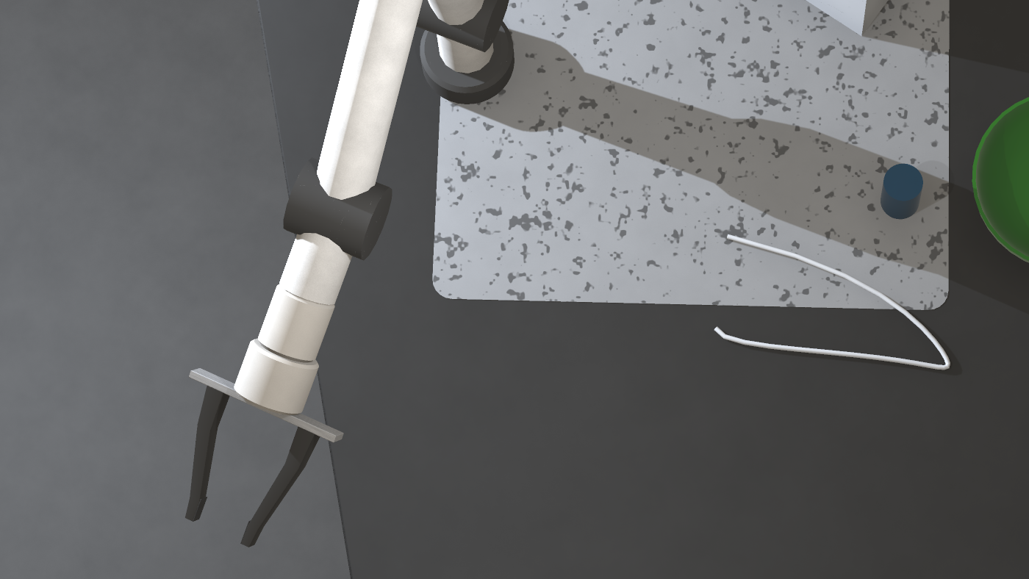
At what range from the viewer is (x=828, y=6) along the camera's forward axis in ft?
10.72

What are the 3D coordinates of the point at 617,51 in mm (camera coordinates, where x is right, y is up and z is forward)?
(87, 202, 3281)

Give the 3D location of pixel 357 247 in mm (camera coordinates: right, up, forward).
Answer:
(-119, 31, 2938)

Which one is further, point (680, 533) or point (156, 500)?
point (156, 500)

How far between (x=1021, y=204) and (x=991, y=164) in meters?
0.04

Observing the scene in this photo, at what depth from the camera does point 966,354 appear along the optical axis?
3.19 meters

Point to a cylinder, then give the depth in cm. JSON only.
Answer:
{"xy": [901, 191], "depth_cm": 318.4}

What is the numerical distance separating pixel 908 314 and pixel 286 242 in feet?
3.82

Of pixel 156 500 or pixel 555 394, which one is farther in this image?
pixel 156 500

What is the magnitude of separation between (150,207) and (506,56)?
1.06m

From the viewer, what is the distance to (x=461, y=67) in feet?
10.60

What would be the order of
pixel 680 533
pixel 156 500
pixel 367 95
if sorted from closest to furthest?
pixel 367 95 → pixel 680 533 → pixel 156 500

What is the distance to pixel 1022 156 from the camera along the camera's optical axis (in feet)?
10.60

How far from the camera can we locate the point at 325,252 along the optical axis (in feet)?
9.66

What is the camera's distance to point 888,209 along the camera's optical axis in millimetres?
3217

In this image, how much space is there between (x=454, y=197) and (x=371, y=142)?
33.9 centimetres

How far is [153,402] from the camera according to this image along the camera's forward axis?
13.652 feet

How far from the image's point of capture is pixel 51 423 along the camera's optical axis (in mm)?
4158
